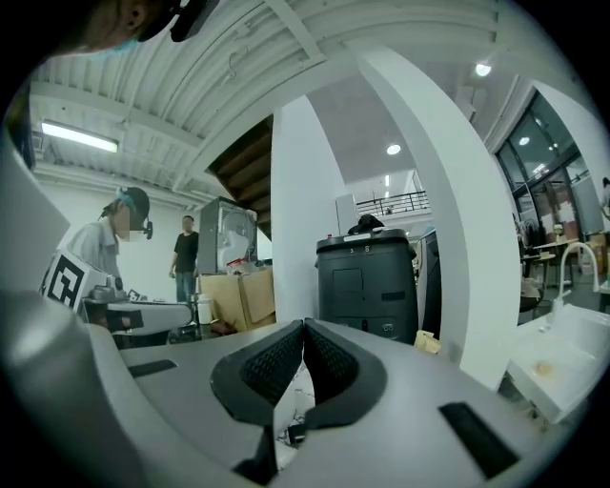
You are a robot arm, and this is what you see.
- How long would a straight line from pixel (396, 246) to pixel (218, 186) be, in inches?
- 99.7 inches
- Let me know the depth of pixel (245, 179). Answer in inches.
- 79.1 inches
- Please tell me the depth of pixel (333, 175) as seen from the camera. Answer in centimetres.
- 227.5 centimetres
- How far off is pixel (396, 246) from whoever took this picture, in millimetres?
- 650 millimetres
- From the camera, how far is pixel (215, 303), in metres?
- 0.797 metres
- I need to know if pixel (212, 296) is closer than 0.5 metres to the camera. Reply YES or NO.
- NO
